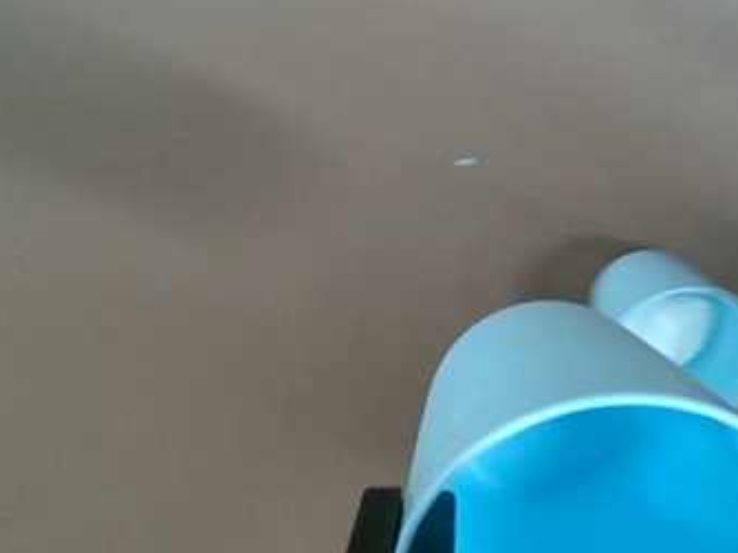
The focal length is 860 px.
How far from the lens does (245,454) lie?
0.52 m

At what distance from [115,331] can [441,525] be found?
38.1 centimetres

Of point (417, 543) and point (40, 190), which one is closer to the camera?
point (417, 543)

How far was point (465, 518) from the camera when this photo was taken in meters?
0.21

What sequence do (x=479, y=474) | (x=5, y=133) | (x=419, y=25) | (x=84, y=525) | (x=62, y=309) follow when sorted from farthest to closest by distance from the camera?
(x=84, y=525) → (x=62, y=309) → (x=5, y=133) → (x=419, y=25) → (x=479, y=474)

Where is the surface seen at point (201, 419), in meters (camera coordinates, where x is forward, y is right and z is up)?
(0.513, -0.096, -0.083)

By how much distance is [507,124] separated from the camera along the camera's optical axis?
438 millimetres

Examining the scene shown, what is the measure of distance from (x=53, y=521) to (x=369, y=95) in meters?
0.33

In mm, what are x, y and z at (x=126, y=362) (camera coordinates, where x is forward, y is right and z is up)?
(502, -136, -48)

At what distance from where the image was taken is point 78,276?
19.05 inches

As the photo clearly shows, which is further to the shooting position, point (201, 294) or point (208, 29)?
point (201, 294)

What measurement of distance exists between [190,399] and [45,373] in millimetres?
82

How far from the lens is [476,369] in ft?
0.55

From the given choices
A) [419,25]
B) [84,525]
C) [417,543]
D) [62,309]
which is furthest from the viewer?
[84,525]

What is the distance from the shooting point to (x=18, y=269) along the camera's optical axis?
48.4 centimetres

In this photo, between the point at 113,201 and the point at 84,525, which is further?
the point at 84,525

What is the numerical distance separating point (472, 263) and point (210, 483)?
0.687ft

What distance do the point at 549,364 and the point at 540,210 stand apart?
314 mm

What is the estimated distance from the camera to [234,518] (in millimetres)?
538

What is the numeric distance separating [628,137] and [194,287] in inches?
9.78

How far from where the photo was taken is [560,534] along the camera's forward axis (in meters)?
0.20

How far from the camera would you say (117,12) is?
0.43 metres

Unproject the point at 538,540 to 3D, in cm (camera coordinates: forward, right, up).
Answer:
(20.3, 4.1, -6.3)
